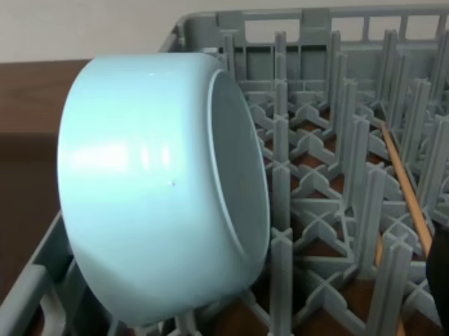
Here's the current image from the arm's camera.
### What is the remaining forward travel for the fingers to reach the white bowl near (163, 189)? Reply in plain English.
Around 4.0 cm forward.

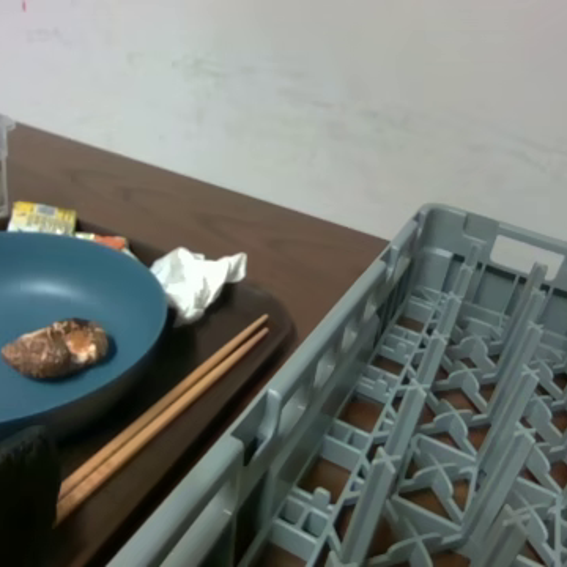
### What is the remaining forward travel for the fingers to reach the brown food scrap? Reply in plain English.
Around 19.6 cm forward.

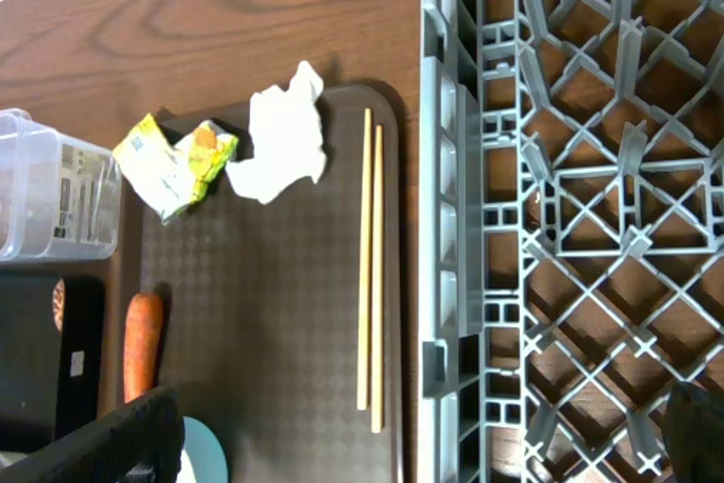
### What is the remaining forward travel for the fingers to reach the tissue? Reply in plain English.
Around 32.0 cm forward.

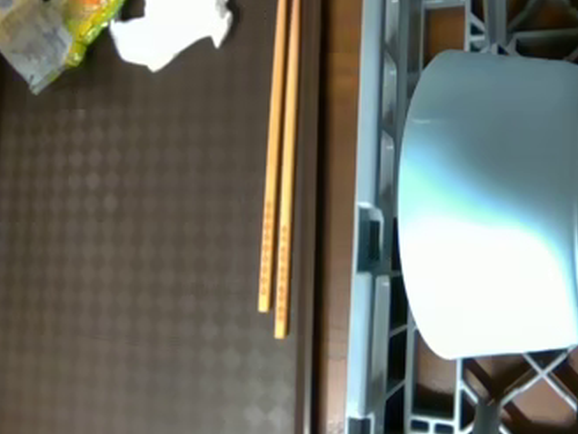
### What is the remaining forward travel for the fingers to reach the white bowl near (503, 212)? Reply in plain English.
Around 7.9 cm forward.

